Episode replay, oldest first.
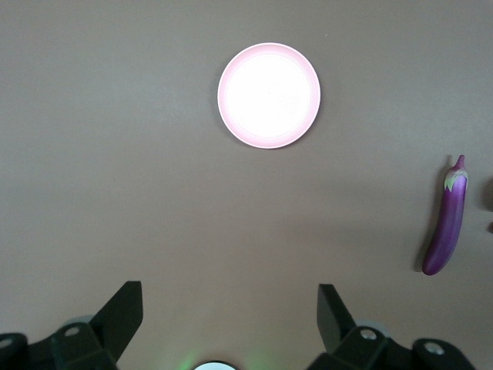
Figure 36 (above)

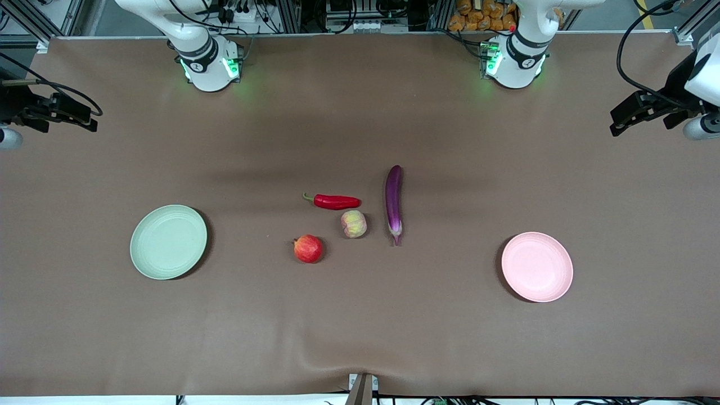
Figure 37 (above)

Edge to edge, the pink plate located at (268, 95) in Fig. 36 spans 19.7cm.
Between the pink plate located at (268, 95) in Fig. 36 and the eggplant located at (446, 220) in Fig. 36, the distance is 43.3cm.
